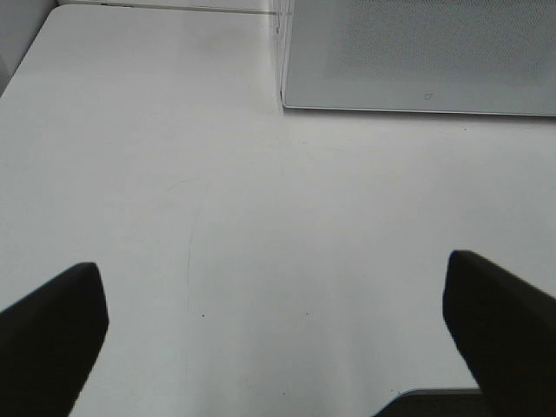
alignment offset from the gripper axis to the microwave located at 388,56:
right by 13.2cm and up by 4.1cm
